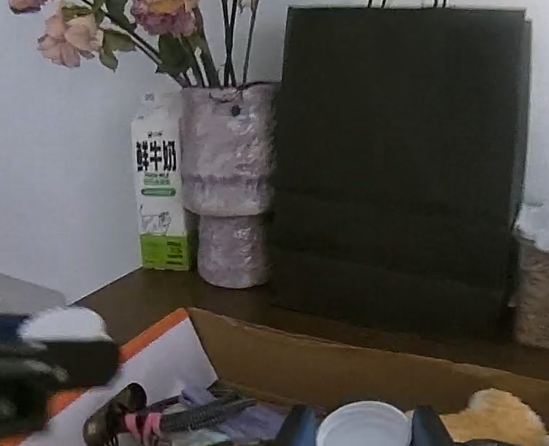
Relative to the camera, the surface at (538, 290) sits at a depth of 47.4 centimeters.
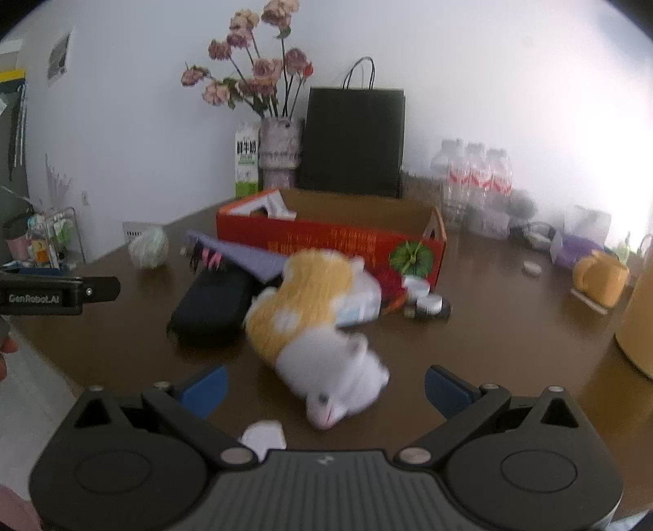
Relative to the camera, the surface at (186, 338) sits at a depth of 27.6 centimeters.
